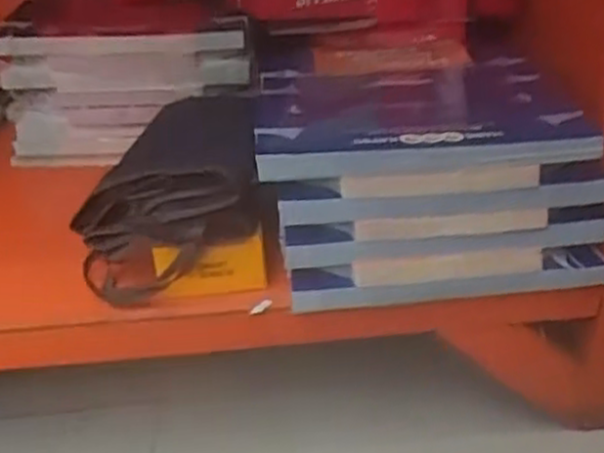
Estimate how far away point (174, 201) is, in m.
0.686
